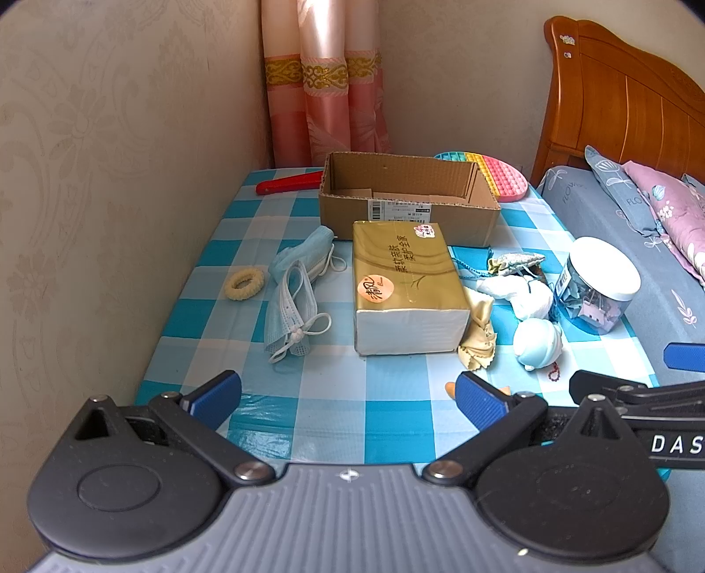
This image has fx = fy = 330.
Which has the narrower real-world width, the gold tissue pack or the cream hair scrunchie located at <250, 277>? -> The cream hair scrunchie.
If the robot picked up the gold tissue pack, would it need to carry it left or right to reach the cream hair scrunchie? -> Left.
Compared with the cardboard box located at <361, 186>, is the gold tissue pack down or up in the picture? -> Down.
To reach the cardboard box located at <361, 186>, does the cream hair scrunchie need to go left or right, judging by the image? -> Right.
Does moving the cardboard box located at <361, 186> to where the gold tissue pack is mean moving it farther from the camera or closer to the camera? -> Closer.
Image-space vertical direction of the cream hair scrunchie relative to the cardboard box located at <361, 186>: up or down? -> Down.
